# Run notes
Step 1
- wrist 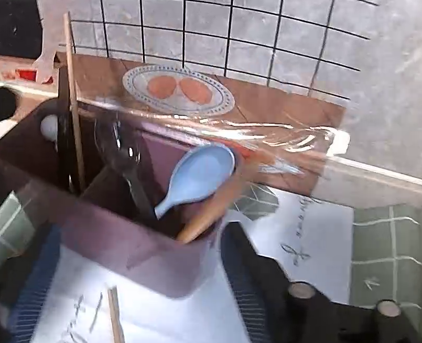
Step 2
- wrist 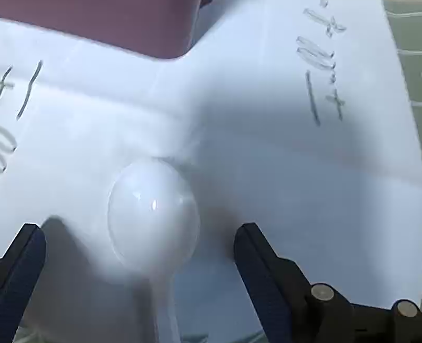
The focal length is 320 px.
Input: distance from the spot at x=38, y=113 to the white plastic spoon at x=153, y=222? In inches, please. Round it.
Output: 3
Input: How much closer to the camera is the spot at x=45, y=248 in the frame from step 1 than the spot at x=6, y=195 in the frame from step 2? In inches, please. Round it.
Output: 1
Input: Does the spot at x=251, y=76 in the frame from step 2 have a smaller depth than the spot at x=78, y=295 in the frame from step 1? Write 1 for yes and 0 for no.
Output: 1
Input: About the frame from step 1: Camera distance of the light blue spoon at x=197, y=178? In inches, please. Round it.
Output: 10
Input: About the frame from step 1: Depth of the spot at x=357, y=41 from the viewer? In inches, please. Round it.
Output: 9
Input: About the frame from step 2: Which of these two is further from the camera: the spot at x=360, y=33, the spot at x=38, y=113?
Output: spot at x=360, y=33
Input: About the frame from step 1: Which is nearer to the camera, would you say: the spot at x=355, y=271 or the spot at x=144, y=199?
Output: spot at x=144, y=199
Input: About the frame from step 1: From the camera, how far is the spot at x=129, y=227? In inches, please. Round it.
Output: 8
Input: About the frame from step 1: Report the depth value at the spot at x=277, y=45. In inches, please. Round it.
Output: 10
